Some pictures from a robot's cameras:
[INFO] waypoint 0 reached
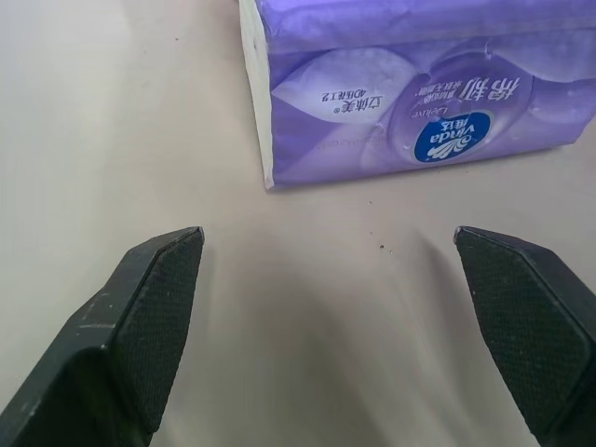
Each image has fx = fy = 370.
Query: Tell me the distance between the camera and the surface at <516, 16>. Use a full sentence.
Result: Relative to the camera, the surface at <516, 16> sits at a depth of 92 mm.
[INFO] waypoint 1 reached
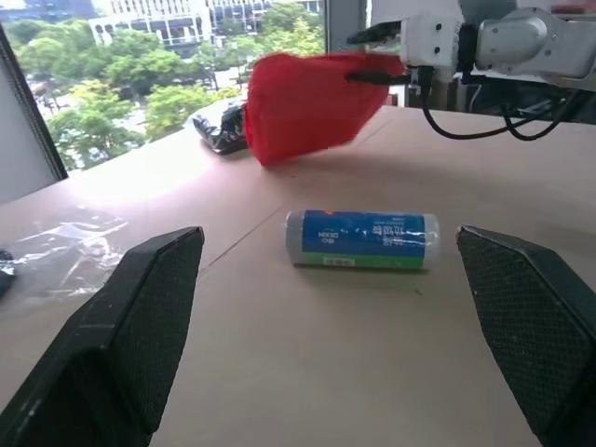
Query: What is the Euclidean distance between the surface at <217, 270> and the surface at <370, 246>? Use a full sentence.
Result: The vector from the surface at <217, 270> to the surface at <370, 246> has a length of 155 mm.
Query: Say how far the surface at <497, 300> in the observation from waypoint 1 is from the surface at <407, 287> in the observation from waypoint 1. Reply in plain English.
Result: Straight-line distance, the surface at <497, 300> in the observation from waypoint 1 to the surface at <407, 287> in the observation from waypoint 1: 269 mm.
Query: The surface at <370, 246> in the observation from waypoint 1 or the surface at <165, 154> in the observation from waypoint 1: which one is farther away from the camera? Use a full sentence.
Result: When the surface at <370, 246> in the observation from waypoint 1 and the surface at <165, 154> in the observation from waypoint 1 are compared by camera distance, the farther is the surface at <165, 154> in the observation from waypoint 1.
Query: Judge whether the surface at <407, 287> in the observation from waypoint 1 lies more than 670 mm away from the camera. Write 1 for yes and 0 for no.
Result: 0
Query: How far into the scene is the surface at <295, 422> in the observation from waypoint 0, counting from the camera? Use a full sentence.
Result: The depth of the surface at <295, 422> in the observation from waypoint 0 is 89 mm.
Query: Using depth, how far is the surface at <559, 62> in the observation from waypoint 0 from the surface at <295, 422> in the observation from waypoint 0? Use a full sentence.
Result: The distance of the surface at <559, 62> in the observation from waypoint 0 from the surface at <295, 422> in the observation from waypoint 0 is about 125 mm.
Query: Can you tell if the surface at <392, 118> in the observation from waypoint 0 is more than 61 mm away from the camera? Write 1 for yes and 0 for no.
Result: 1
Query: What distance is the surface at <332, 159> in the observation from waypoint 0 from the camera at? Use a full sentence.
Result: The camera depth at the surface at <332, 159> in the observation from waypoint 0 is 116 mm.
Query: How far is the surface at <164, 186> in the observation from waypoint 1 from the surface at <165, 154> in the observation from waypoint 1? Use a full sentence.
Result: The real-world distance between the surface at <164, 186> in the observation from waypoint 1 and the surface at <165, 154> in the observation from waypoint 1 is approximately 151 mm.
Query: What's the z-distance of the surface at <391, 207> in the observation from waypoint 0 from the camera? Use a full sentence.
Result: In camera coordinates, the surface at <391, 207> in the observation from waypoint 0 has a depth of 126 mm.
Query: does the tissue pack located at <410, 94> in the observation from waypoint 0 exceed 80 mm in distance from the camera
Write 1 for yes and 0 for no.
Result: 1
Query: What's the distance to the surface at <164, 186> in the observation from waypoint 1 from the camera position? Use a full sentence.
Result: The depth of the surface at <164, 186> in the observation from waypoint 1 is 570 mm.
